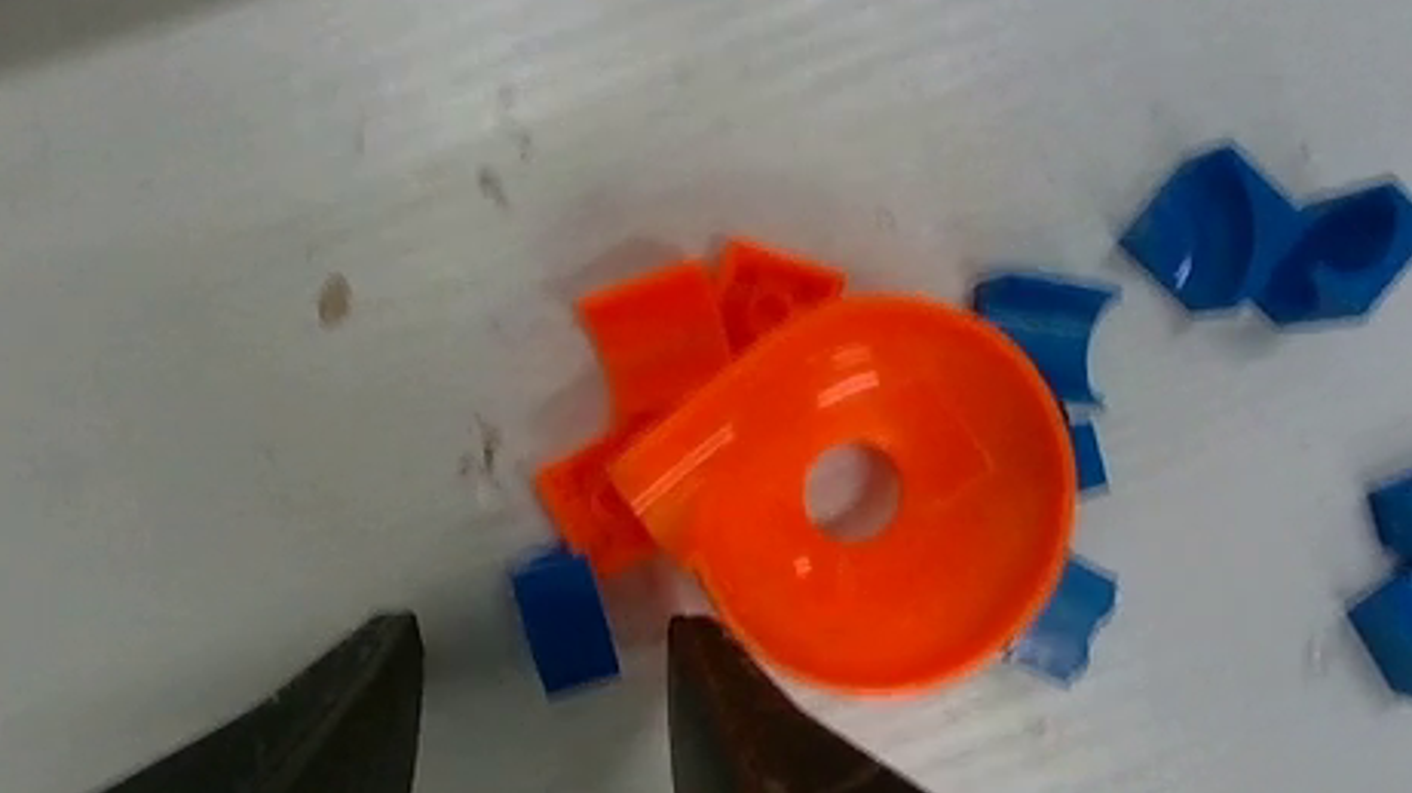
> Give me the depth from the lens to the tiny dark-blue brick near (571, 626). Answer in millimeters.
142 millimeters
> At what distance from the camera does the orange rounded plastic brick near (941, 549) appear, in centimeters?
14.8 centimeters
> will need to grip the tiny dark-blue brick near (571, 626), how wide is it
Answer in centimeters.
1.0 centimeters
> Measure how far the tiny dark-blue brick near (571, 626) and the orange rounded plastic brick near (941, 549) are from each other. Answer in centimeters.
4.7 centimeters
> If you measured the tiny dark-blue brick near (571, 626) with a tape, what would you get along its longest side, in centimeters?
1.7 centimeters
